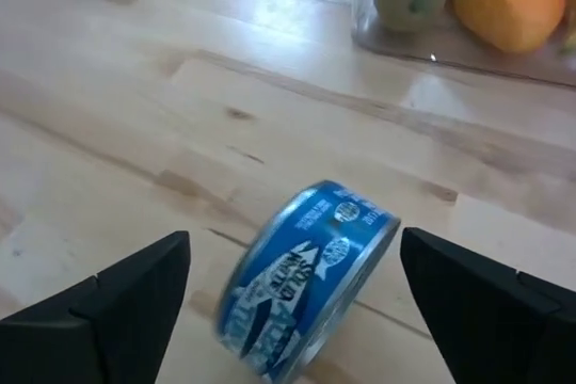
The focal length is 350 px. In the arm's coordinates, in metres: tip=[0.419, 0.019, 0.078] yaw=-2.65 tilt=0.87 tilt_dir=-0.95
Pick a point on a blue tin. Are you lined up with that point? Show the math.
Blue tin: pixel (299, 274)
Spot straight below the gripper: (305, 250)
Offset right in the picture ≈ -0.002 m
Offset up in the picture ≈ -0.008 m
Picture right, in the arm's axes = (cos(yaw), sin(yaw)) = (cos(-2.65), sin(-2.65)) = (-0.882, -0.472)
Picture up, in the arm's axes = (-sin(yaw), cos(yaw)) = (0.472, -0.882)
Move = offset right * picture right + offset up * picture up = -0.002 * (-0.882, -0.472) + (-0.008) * (0.472, -0.882) = (-0.002, 0.008) m
Goal = tip + move = (0.419, 0.019) + (-0.002, 0.008) = (0.417, 0.027) m
Length of the move = sqrt((-0.002)^2 + 0.008^2) = 0.008 m
Lined up (within 0.02 m)? 0.008 < 0.02, so yes
